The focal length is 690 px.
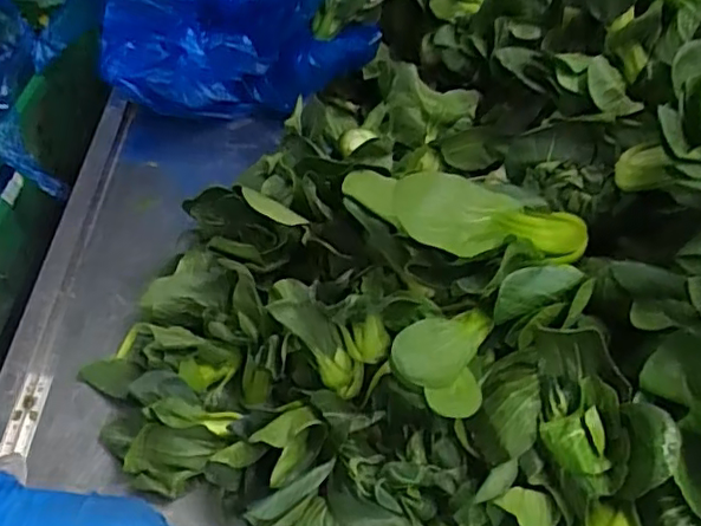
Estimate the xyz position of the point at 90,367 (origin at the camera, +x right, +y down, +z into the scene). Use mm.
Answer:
(-185, 74, 485)

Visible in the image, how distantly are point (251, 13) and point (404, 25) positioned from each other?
0.693ft

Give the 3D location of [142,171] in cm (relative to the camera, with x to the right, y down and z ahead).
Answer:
(-19.4, -8.5, 63.5)

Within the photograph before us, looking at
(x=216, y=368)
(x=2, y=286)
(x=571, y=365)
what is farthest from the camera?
(x=2, y=286)

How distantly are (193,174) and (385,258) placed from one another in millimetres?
249

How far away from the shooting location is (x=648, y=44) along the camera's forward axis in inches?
20.68

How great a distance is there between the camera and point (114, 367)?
49.1 cm

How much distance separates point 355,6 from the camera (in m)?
0.663

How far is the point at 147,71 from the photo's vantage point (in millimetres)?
621

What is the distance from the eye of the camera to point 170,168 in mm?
641

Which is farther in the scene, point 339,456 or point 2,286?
point 2,286

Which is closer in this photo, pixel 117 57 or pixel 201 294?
pixel 201 294

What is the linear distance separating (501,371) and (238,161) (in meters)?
0.346

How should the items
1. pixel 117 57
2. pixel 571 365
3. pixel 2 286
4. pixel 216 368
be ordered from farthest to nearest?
pixel 2 286 > pixel 117 57 > pixel 216 368 > pixel 571 365

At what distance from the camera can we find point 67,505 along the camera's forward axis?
12.10 inches

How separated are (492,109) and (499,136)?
0.024 meters

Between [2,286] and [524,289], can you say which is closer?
[524,289]

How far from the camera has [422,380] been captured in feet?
1.291

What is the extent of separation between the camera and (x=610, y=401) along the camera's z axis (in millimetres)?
374

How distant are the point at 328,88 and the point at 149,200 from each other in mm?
210

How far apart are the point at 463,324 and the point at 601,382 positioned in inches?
3.24

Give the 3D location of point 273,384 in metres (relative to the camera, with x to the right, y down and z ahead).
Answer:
(-0.052, 0.083, 0.465)

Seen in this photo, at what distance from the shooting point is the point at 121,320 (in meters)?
0.520
